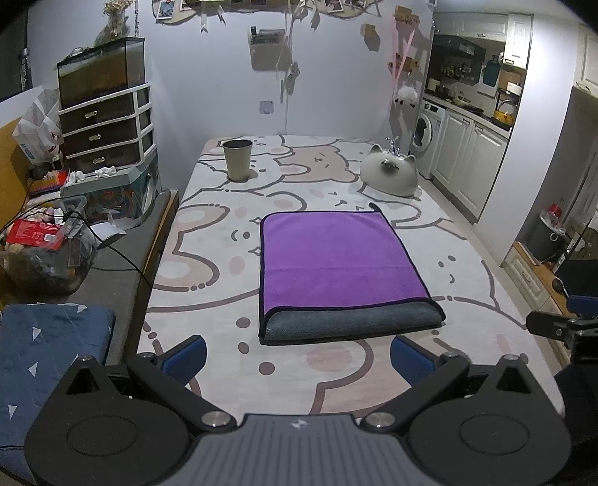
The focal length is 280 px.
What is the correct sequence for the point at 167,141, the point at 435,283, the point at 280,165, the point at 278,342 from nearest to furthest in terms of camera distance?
the point at 278,342, the point at 435,283, the point at 280,165, the point at 167,141

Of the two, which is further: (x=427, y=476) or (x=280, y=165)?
(x=280, y=165)

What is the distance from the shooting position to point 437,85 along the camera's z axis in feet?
7.886

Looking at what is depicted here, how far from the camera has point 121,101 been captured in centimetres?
66.4

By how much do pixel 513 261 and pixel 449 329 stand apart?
1800 mm

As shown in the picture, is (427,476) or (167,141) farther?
(167,141)

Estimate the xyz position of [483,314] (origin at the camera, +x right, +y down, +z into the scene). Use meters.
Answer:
(0.356, 0.080, 0.446)

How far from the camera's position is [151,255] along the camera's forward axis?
2.789 feet

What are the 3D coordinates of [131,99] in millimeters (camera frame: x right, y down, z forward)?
(-557, -583, 674)

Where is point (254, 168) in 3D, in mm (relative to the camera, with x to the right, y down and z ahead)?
(-133, -321, 808)

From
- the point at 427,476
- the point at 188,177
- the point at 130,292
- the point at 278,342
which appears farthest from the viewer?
the point at 188,177

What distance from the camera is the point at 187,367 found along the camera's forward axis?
0.383 feet

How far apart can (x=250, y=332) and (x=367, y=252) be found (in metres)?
0.286

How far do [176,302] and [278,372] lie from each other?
0.677 ft

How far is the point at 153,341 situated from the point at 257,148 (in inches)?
31.37

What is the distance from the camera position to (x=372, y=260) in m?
0.529

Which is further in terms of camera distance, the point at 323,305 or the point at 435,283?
the point at 435,283

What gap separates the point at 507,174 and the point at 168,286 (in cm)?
224.0

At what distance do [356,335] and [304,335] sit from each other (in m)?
0.082

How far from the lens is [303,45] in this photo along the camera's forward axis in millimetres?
805

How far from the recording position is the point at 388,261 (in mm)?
530

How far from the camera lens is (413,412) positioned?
0.062 meters

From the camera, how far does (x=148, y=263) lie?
2.690 feet
